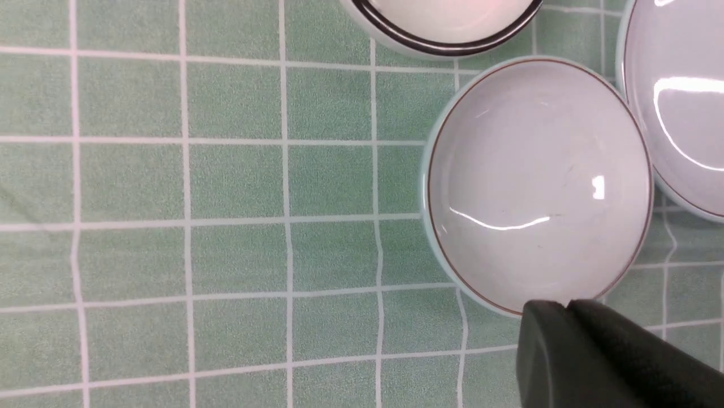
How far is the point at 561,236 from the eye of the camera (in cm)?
29.4

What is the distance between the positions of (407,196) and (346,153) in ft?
0.13

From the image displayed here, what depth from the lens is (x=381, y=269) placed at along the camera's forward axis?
0.28 meters

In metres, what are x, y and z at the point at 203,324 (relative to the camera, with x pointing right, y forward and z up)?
(-0.079, 0.252, -0.056)

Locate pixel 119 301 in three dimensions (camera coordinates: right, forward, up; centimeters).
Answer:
(-11.5, 24.2, -4.3)

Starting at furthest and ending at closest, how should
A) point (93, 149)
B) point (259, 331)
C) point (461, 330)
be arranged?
1. point (461, 330)
2. point (259, 331)
3. point (93, 149)

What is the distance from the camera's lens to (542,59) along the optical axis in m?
0.25

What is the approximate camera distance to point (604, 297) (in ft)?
1.03

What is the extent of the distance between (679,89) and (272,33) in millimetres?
237

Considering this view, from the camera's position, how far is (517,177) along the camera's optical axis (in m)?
0.29

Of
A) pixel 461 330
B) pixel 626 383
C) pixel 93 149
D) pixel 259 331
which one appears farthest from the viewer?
pixel 461 330

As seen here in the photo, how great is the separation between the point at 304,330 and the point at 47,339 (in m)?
0.12

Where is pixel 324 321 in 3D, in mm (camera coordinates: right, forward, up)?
(-21, 268, -58)

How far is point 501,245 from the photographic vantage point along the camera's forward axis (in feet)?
0.96

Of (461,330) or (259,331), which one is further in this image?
(461,330)

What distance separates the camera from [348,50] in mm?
268

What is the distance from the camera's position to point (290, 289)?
26.2 cm

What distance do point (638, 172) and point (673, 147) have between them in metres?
0.04

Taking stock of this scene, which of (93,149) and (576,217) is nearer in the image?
(93,149)

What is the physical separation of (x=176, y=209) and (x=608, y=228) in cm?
23.1

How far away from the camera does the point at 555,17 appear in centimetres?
29.9

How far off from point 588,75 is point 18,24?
0.882 ft

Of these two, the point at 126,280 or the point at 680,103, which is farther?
the point at 680,103
